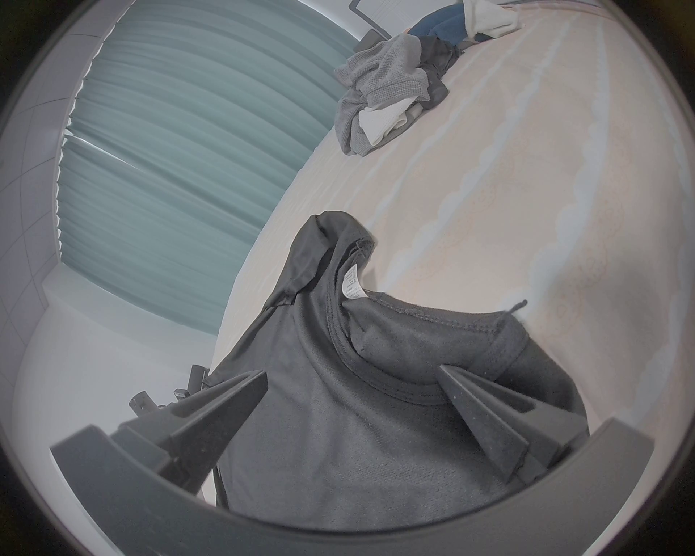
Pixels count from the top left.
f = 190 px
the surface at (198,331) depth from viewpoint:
1.970 m
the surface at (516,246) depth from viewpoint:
0.075 m
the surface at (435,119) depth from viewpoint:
0.168 m
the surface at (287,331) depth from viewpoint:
0.235 m
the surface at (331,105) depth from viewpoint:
1.030 m
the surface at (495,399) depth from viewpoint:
0.051 m
